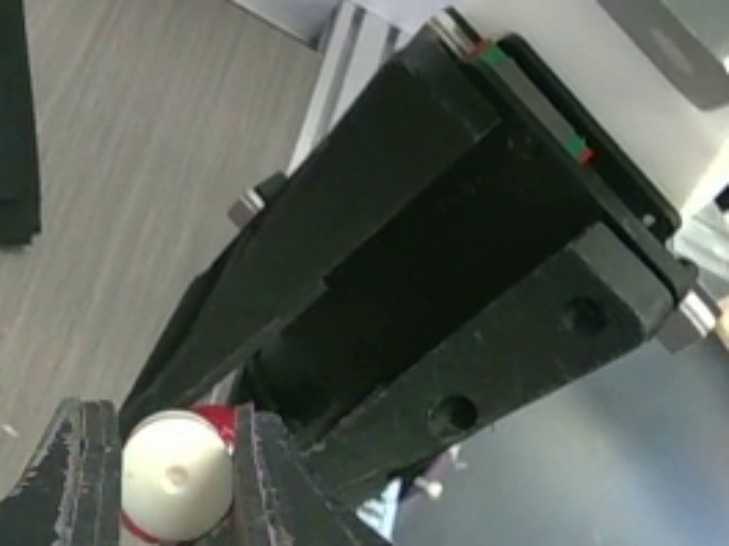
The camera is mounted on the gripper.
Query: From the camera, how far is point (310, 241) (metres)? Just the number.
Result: 0.213
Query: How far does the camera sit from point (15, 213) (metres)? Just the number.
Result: 0.584
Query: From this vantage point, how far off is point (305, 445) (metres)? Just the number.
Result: 0.220
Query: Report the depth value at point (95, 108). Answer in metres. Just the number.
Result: 0.653
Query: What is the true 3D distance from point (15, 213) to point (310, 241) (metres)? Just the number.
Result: 0.415
